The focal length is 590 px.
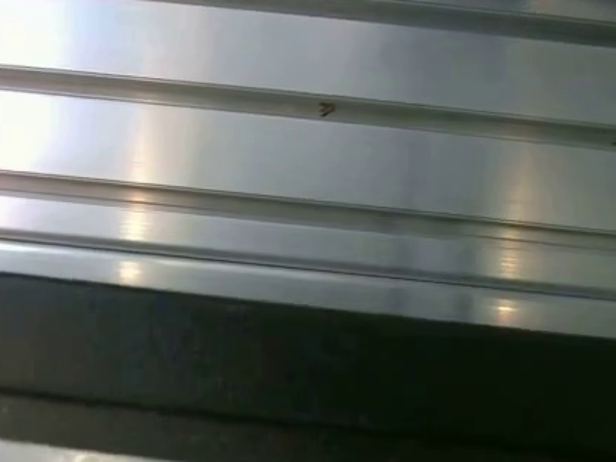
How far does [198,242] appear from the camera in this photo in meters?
0.221

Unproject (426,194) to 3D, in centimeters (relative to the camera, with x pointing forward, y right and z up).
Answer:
(22.6, 4.5, 1.4)

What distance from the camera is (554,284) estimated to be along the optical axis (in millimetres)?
223

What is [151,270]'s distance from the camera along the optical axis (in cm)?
21.9

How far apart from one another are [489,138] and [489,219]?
0.103 feet

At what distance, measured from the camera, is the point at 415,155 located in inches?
8.95

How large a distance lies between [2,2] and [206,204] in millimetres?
107

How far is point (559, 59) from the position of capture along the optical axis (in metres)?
0.232

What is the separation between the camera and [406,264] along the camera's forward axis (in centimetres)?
22.3

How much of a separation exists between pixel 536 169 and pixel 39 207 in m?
0.190

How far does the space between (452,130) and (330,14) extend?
2.59 inches

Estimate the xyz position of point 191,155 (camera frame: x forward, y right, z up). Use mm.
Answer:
(224, -45, 28)

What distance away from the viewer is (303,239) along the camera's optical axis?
0.223 m

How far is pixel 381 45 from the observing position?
0.758 feet

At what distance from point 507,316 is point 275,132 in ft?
0.367

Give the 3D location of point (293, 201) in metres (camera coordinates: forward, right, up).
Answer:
(0.226, -0.006, 0.011)

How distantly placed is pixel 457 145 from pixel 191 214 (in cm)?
10.5

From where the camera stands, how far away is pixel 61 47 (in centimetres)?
22.0
